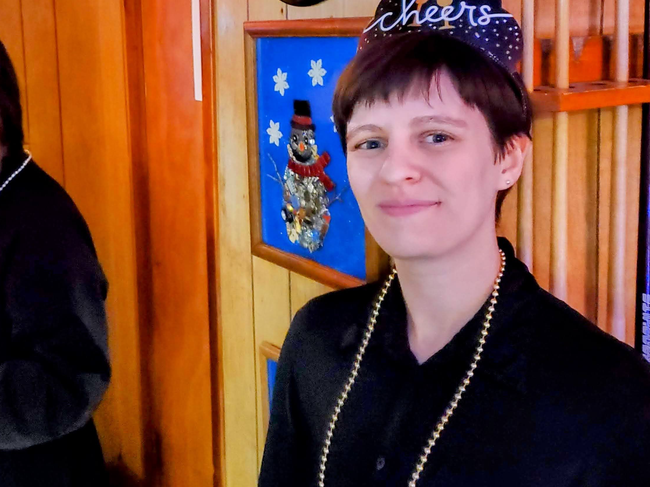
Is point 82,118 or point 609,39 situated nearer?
point 609,39

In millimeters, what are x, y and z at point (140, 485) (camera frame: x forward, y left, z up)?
(2463, 554, -728)

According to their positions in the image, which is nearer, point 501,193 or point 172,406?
point 501,193

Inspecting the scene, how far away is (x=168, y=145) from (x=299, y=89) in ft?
2.62

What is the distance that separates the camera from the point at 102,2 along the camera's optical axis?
2200 mm

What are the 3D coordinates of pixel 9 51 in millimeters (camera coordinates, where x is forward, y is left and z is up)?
(2488, 974, 593)

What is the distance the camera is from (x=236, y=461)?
5.82 feet

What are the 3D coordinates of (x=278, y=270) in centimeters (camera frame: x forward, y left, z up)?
(152, 9, -5)

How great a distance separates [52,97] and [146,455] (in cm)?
111

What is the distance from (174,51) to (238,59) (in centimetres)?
50

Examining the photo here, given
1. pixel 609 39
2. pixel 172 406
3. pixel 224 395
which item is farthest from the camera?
pixel 172 406

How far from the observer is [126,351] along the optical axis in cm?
239

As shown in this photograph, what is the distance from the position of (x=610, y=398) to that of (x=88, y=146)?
1868 mm

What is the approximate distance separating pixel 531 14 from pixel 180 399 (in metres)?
1.46

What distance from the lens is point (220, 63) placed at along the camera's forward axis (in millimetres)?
1616

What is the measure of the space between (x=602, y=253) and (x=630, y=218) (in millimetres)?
83

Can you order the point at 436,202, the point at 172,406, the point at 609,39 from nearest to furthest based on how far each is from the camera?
the point at 436,202, the point at 609,39, the point at 172,406

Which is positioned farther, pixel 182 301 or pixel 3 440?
pixel 182 301

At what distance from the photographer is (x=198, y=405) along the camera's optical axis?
6.86ft

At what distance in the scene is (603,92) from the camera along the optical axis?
1138 mm

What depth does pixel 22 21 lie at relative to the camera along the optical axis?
2484mm

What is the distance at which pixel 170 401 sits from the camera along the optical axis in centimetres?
226

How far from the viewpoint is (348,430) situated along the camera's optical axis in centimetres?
103
